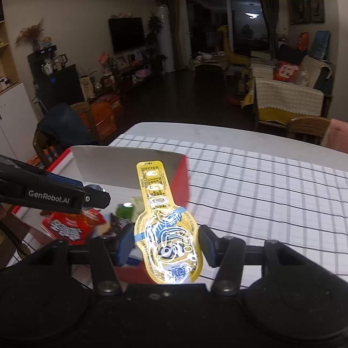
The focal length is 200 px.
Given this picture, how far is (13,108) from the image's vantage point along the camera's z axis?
1.322m

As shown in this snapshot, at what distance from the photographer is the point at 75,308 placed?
41 millimetres

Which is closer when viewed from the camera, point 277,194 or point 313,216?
point 313,216

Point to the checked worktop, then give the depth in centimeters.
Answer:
(278,203), 36.5 centimeters

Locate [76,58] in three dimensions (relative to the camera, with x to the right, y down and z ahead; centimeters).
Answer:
(-133.7, -163.6, 219.9)

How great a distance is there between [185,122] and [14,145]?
181.2 centimetres

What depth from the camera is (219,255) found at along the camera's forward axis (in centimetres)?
9.6

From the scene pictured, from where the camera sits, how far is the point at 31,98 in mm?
1761

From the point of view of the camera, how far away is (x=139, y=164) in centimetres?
17.9

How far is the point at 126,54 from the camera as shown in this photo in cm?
321.7

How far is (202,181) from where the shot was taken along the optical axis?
43.7 cm

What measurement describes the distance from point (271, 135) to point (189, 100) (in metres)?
2.313

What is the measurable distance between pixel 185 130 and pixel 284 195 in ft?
1.181

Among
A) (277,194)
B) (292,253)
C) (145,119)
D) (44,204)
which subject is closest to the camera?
(292,253)

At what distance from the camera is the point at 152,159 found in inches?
14.44

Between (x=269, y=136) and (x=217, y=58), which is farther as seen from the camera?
(x=217, y=58)

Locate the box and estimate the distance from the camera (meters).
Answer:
[123, 166], 0.400 meters

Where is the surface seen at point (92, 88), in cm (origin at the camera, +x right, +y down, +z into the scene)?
(-105.7, -114.1, 230.2)

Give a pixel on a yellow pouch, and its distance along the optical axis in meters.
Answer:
[166,227], 0.147 meters

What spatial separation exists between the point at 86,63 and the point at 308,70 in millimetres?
2865
